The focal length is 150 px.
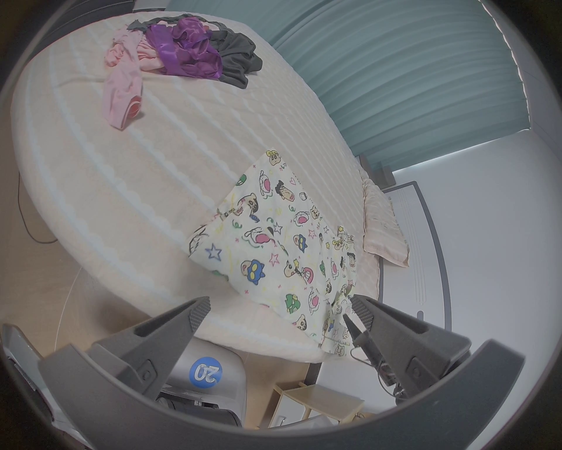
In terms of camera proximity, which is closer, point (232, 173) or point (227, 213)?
point (227, 213)

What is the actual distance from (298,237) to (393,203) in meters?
1.317

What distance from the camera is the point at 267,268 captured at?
0.937 ft

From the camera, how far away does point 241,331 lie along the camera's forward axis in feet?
0.748

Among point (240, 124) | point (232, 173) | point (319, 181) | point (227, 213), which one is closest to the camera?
point (227, 213)

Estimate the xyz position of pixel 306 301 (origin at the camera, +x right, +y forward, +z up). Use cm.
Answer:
(6.1, 33.5, -18.2)

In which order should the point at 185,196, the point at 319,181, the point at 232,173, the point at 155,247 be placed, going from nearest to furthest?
1. the point at 155,247
2. the point at 185,196
3. the point at 232,173
4. the point at 319,181

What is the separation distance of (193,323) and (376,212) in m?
1.079

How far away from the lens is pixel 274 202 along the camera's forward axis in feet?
1.135

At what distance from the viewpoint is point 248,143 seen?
332 mm

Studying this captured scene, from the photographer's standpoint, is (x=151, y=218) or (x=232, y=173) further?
(x=232, y=173)

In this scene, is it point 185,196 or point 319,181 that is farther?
point 319,181

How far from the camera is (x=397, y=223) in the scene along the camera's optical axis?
41.62 inches

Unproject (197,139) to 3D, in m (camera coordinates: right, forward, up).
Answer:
(-0.157, 0.242, 0.162)

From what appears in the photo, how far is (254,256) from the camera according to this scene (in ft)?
0.862

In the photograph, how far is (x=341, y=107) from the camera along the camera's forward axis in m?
1.143

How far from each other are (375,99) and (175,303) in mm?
1779

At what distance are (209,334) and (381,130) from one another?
1877 mm

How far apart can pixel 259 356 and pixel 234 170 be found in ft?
2.816

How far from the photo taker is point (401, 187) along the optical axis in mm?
1232

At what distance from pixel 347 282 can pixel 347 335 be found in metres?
0.187

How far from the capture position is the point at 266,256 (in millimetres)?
282

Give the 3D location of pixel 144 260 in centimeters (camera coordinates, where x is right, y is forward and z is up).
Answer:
(-17.9, 15.4, -4.6)
